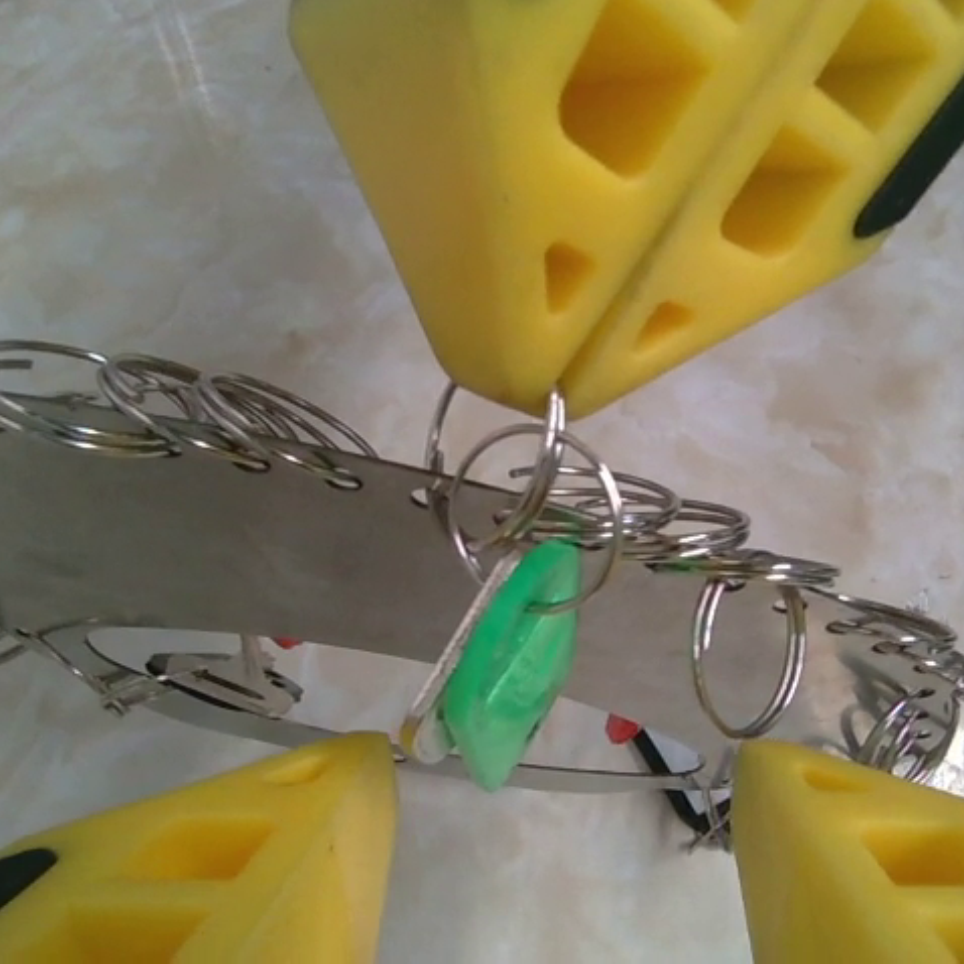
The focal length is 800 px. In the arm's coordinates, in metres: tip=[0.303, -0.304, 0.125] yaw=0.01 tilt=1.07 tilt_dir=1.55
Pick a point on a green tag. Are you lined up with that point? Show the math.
Green tag: at (513, 652)
Spot straight below the gripper: (538, 906)
Offset right in the picture: about -0.006 m
Offset up in the picture: about 0.008 m
Picture right, in the arm's axes = (cos(yaw), sin(yaw)) = (cos(0.01), sin(0.01)) = (1.000, 0.010)
Picture up, in the arm's axes = (-sin(yaw), cos(yaw)) = (-0.010, 1.000)
Move = offset right * picture right + offset up * picture up = -0.006 * (1.000, 0.010) + 0.008 * (-0.010, 1.000) = (-0.006, 0.008) m
New position = tip + move = (0.303, -0.304) + (-0.006, 0.008) = (0.297, -0.296) m
Distance to move = sqrt((-0.006)^2 + 0.008^2) = 0.010 m
Lined up (within 0.02 m)? 0.010 < 0.02, so yes
